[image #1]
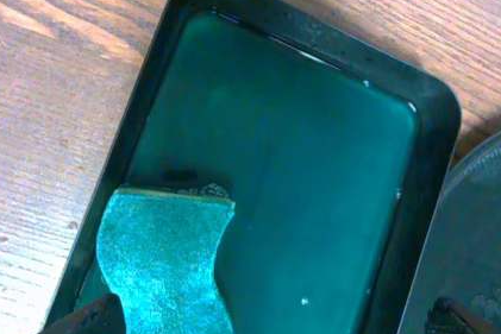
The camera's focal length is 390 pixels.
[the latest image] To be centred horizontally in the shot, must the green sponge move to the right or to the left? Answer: Right
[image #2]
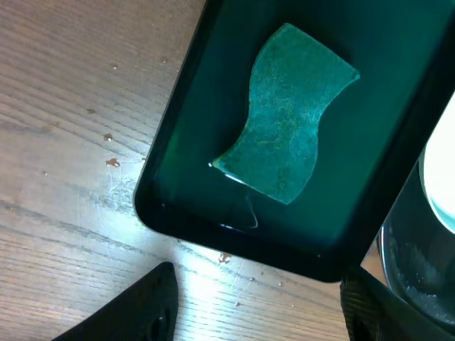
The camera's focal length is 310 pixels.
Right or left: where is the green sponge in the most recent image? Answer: Right
